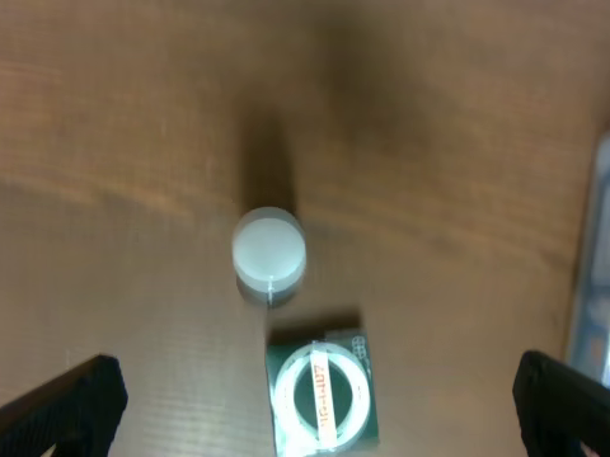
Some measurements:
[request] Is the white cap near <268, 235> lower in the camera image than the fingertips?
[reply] No.
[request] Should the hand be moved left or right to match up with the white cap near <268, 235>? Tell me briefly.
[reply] Should be left.
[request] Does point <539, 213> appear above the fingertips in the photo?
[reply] Yes.
